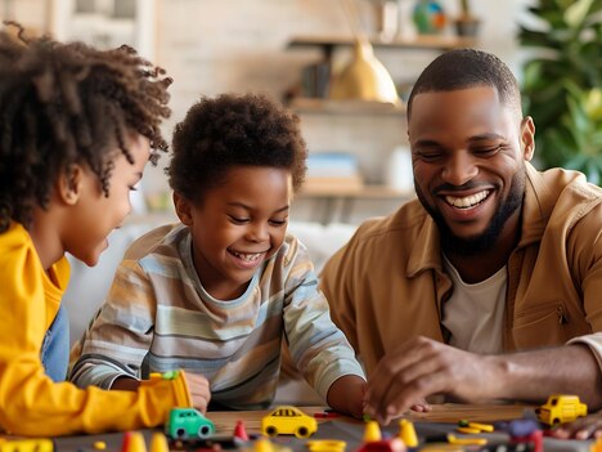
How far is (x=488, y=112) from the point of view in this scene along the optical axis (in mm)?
1845

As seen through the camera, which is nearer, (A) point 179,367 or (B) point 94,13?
(A) point 179,367

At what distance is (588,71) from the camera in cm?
521

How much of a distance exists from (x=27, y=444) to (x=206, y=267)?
68cm

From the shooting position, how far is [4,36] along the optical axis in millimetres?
1412

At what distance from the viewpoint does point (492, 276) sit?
199cm

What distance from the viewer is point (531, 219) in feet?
6.33

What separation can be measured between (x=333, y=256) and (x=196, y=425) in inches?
44.0

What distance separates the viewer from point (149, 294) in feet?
5.59

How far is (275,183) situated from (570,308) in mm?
624

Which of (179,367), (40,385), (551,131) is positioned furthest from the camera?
(551,131)

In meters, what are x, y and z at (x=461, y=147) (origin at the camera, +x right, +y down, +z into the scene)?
(0.31, -0.15, 1.84)

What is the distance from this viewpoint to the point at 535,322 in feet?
6.14

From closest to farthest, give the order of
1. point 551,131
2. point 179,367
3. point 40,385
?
1. point 40,385
2. point 179,367
3. point 551,131

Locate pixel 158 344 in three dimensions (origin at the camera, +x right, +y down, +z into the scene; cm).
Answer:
(-25, 21, 171)

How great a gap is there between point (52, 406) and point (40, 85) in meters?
0.42

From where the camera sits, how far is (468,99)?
1841 millimetres

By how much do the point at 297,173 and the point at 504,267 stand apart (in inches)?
20.6

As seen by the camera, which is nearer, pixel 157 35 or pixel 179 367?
pixel 179 367

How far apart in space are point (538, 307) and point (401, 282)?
324mm

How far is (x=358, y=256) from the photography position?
2.18 m

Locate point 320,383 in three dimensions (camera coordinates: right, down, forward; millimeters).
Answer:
(33, 263, 1608)

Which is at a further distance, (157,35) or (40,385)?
(157,35)
